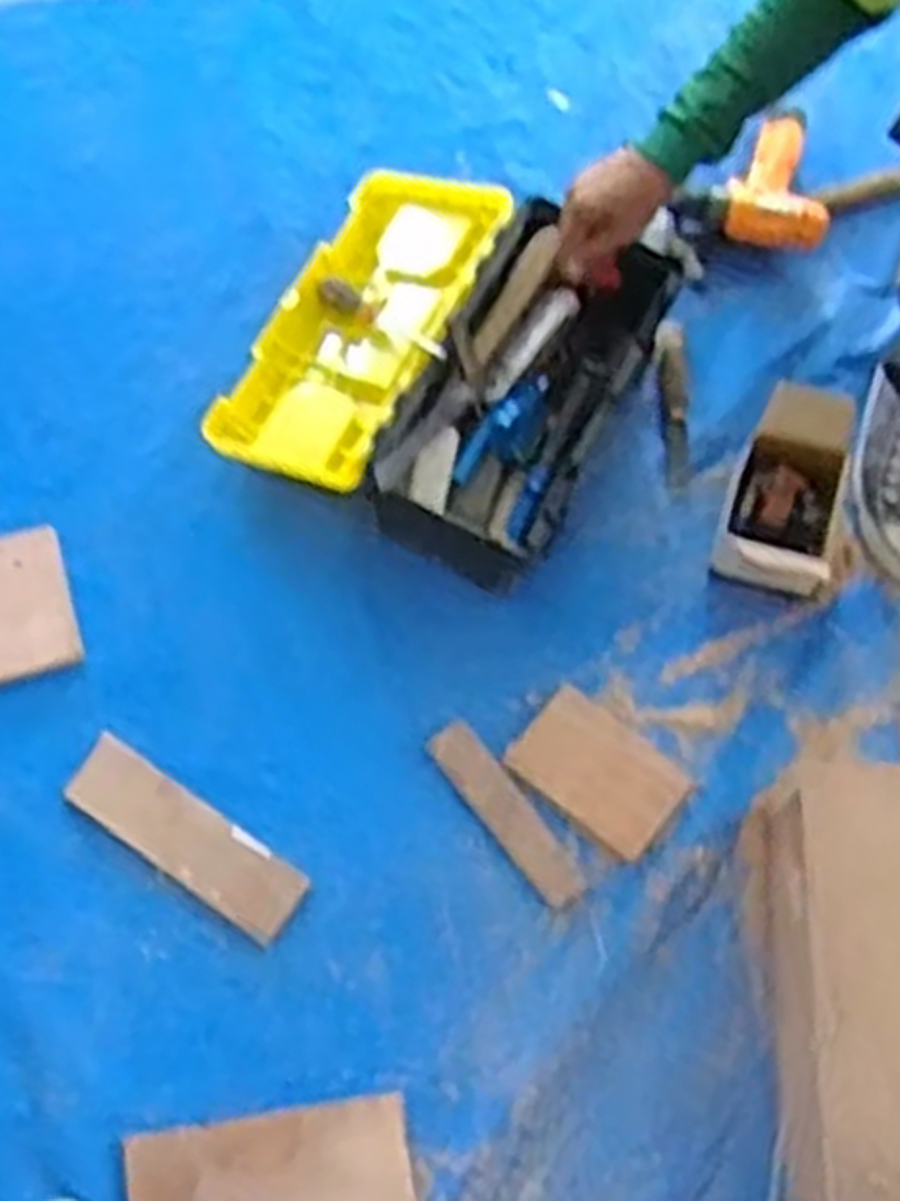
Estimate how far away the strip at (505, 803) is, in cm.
151.7
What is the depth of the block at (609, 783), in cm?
153.0
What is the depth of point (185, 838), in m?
1.47
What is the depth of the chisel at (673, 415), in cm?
171.6
